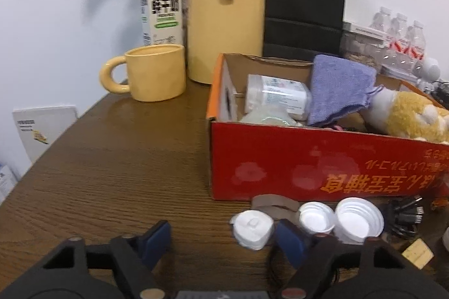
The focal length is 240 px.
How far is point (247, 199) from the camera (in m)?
0.188
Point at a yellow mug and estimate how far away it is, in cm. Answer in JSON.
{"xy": [154, 75], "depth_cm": 33.0}
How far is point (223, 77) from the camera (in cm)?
25.2
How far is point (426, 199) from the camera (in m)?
0.187
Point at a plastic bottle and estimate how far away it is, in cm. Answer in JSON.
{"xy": [277, 95], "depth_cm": 28.4}
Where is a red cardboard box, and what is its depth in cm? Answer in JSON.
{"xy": [322, 159], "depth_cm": 15.9}
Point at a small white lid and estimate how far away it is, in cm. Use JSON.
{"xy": [253, 233], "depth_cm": 15.7}
